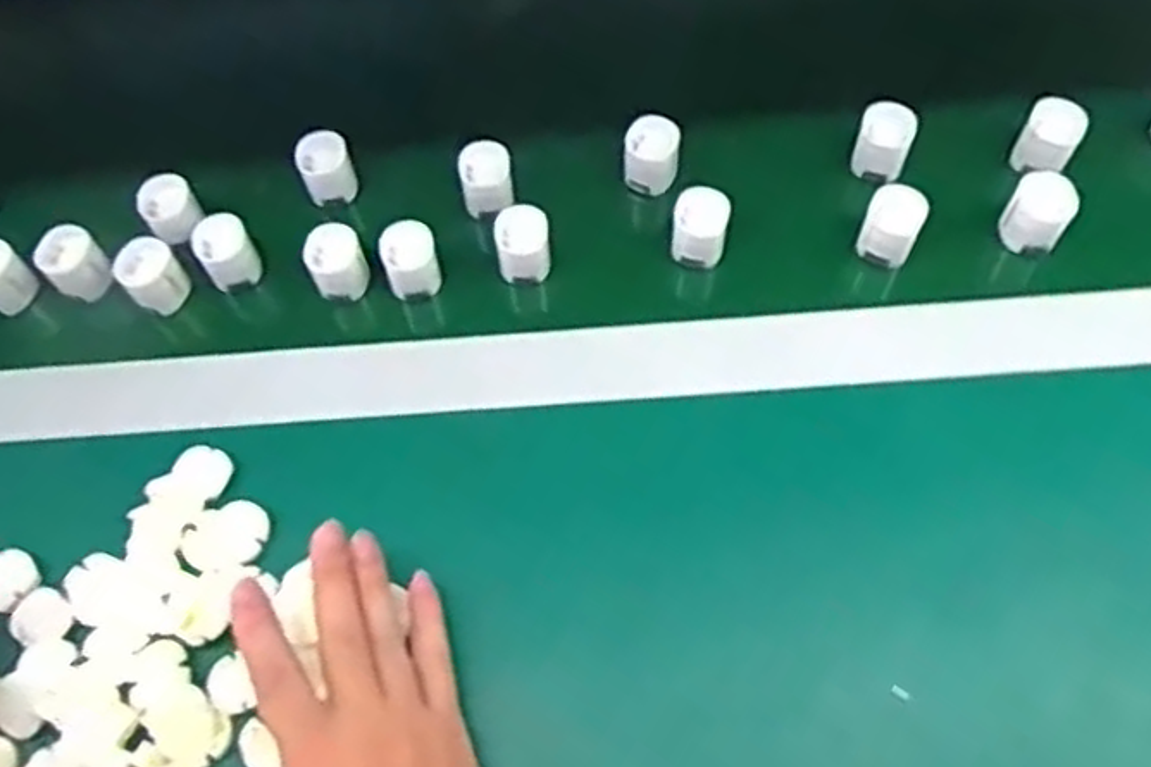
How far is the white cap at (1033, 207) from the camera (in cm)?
55.8
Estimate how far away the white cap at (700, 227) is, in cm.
57.0
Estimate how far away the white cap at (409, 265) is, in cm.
57.5
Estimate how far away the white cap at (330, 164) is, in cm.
61.2
